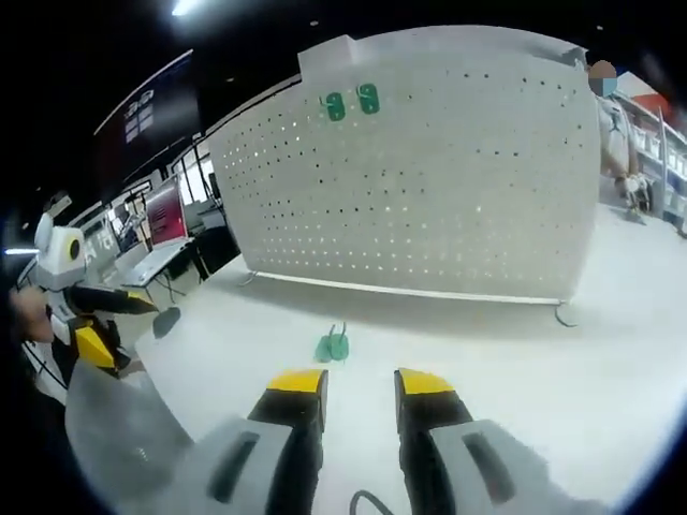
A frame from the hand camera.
> Report the point-to-point distance between the white perforated mounting plate at (430, 161) and point (213, 240). Answer in millimeters.
Straight line: 2774 millimeters.
> Depth-wise, which is further back, point (348, 229) or the white perforated mounting plate at (430, 161)?
point (348, 229)
> Is it point (486, 406) or point (243, 373) that's farther from the camera?
The farther one is point (243, 373).
